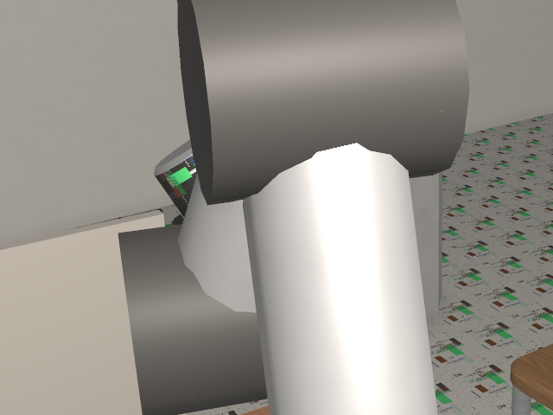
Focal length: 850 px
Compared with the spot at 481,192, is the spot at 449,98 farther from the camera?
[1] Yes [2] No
[2]
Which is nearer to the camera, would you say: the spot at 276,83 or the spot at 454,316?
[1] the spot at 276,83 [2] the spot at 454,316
[1]
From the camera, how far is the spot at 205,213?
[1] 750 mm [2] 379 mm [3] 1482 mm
[2]
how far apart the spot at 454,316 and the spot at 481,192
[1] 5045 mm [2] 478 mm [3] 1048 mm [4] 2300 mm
[3]
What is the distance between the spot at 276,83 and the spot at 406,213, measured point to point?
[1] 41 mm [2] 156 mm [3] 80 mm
[3]
